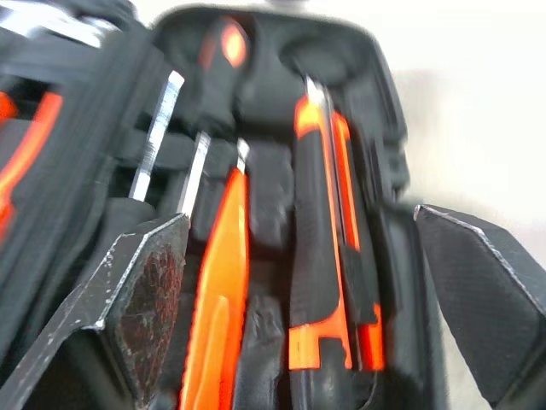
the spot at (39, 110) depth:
6.6 inches.
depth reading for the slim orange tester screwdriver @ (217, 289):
4.9 inches.
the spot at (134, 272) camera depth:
2.5 inches.
